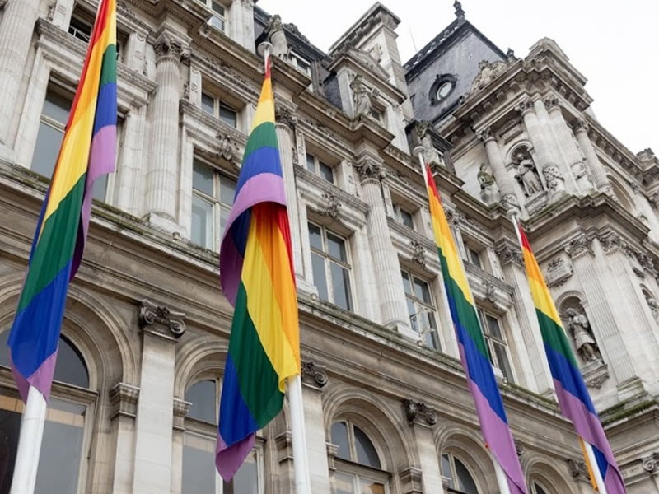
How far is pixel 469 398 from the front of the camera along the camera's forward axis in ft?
59.6

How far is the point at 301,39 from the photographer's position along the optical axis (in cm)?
2689

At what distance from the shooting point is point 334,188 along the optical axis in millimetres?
20500

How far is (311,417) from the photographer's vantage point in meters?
14.0

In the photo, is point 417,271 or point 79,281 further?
point 417,271

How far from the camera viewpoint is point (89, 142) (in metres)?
9.87

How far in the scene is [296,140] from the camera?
20627 mm

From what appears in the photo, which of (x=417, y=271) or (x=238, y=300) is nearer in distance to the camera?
(x=238, y=300)

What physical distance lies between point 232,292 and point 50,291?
2.87 metres

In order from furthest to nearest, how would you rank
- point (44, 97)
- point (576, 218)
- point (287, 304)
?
1. point (576, 218)
2. point (44, 97)
3. point (287, 304)

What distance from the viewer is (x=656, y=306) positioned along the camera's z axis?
2799cm

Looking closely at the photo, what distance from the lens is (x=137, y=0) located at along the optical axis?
60.7 ft

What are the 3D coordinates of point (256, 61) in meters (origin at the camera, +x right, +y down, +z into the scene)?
(-2.11, -5.38, 20.57)

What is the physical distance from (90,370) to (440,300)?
1212cm

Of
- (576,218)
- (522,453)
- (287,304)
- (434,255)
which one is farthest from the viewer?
(576,218)

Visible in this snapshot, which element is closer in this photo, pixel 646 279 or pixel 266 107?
pixel 266 107

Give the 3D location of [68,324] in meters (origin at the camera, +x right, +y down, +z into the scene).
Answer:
(-4.38, 1.31, 11.92)

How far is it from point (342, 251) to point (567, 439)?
8.64 m

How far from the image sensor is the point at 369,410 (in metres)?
15.9

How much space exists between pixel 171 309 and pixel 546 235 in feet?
66.2

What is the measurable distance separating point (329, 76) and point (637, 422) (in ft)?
53.4

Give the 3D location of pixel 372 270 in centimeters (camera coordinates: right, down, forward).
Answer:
(120, 65, 1964)

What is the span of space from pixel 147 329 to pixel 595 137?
3031 cm
